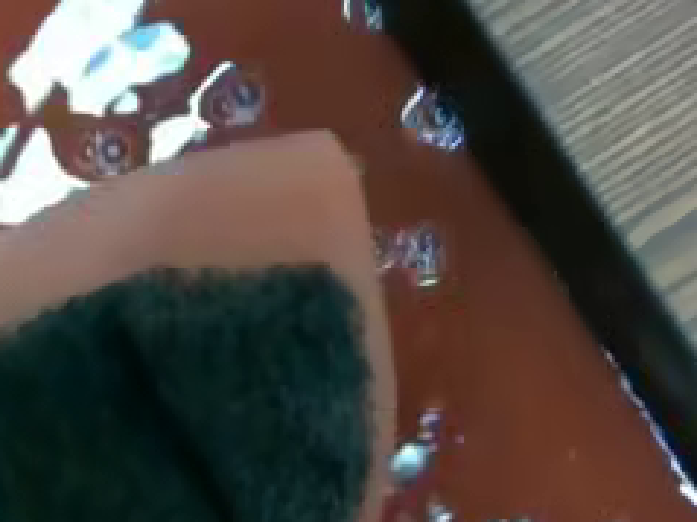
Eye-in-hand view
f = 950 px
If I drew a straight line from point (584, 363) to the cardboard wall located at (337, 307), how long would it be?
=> Not found
At which pixel can you see a dark red tray, and how far away, in inches?
=> (520, 386), 9.7 inches
Where in the image can you see a green-and-orange sponge?
=> (129, 462)
